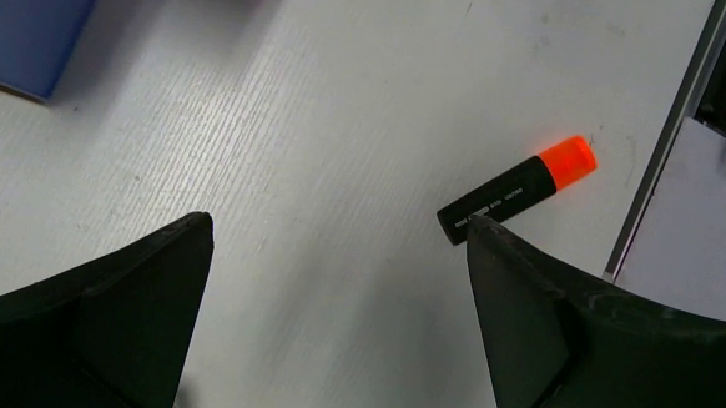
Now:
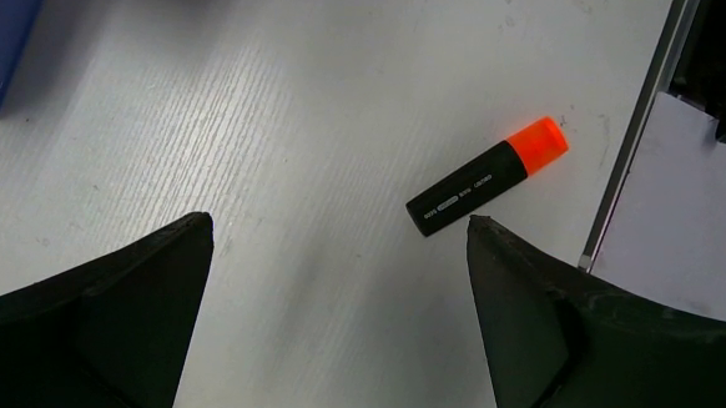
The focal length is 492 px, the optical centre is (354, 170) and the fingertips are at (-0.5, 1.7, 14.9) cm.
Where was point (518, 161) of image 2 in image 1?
[548, 176]
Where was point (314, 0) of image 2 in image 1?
[359, 9]
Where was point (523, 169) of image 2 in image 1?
[553, 184]
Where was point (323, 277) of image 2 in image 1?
[352, 279]
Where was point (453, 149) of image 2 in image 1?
[485, 161]
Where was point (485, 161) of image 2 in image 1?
[517, 174]
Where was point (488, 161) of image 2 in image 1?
[519, 175]
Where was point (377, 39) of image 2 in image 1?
[417, 50]
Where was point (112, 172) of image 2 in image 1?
[154, 165]
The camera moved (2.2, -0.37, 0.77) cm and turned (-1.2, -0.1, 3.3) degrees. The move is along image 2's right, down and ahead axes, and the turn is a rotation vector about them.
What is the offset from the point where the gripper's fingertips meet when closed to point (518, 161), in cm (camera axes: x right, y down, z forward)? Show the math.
In image 1: (548, 176)
Lens distortion: small
With the camera's turn undone = (548, 176) rotated by (1.2, 0.1, -3.3) degrees = (549, 154)
Disparity in x = 549 - 518 = 31 px
Pixels from centre = 549 - 354 = 195 px
Depth = (focal length * move right - pixels from centre * move ahead) / disparity = (492 * 2.2 - 195 * 0.77) / 31 = (1082.4 - 150.15) / 31 = 932.25 / 31 = 30.1 cm
Right of the camera = (x - centre x) * depth / focal length = (518 - 354) * 30.1 / 492 = 10.0 cm
Down from the camera = (y - centre y) * depth / focal length = (161 - 170) * 30.1 / 492 = -0.6 cm
Offset = (right, down, depth) - fingertips = (10.0, -0.6, 30.1) - (-0.5, 1.7, 14.9) = (10.5, -2.3, 15.2) cm
If I closed now, would that point be between the fingertips? no
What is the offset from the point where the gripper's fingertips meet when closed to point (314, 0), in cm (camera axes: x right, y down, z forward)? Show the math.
In image 1: (359, 9)
Lens distortion: small
With the camera's turn undone = (359, 9) rotated by (1.2, 0.1, -3.3) degrees = (350, -3)
Disparity in x = 350 - 314 = 36 px
Pixels from centre = 350 - 354 = -4 px
Depth = (focal length * move right - pixels from centre * move ahead) / disparity = (492 * 2.2 - (-4) * 0.77) / 36 = (1082.4 - (-3.08)) / 36 = 1085.48 / 36 = 30.2 cm
Right of the camera = (x - centre x) * depth / focal length = (314 - 354) * 30.2 / 492 = -2.5 cm
Down from the camera = (y - centre y) * depth / focal length = (0 - 170) * 30.2 / 492 = -10.4 cm
Offset = (right, down, depth) - fingertips = (-2.5, -10.4, 30.2) - (-0.5, 1.7, 14.9) = (-2.0, -12.1, 15.3) cm
If I closed now, would that point be between the fingertips? no
